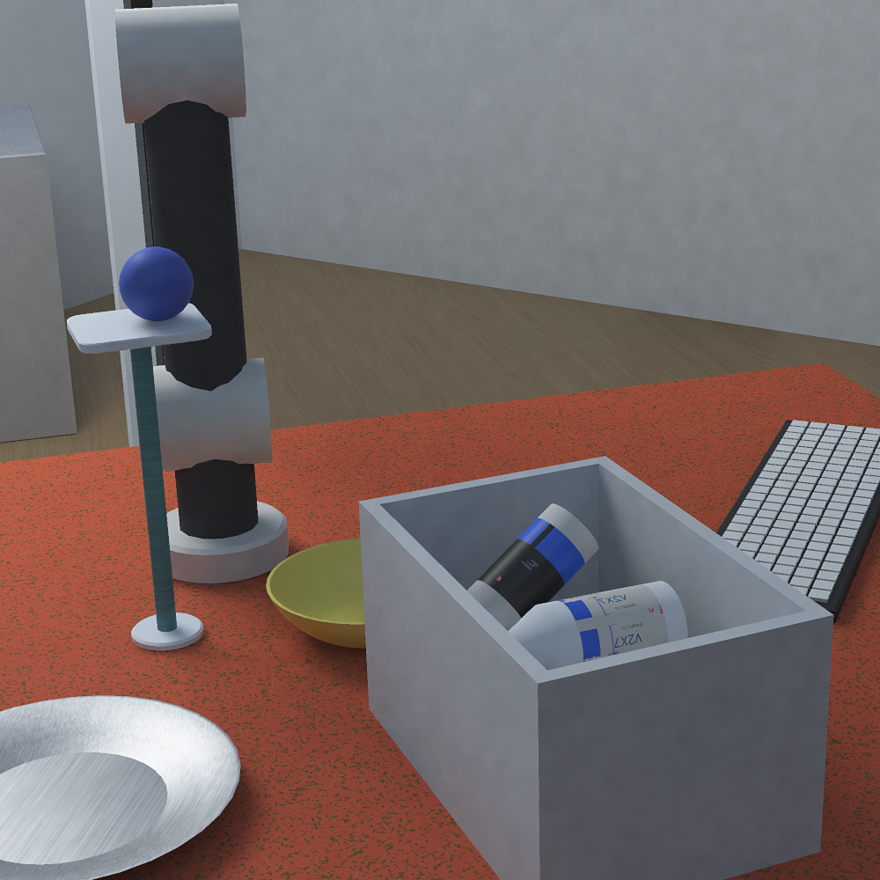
Relative to point <685, 618>, the keyboard near <811, 508> is further back by 39 centimeters.
Looking through the camera, the bottle near <534, 566> is about 120 centimeters away.
From the viewpoint of this photo, point <632, 482> is 126 centimeters away.
The distance separating the keyboard near <811, 508> and the bottle near <534, 566> is roughly 48 centimeters.
For the ball near <156, 283> versus point <508, 704>, the deeper object is the ball near <156, 283>.
Looking through the camera, point <518, 745> is about 103 centimeters away.
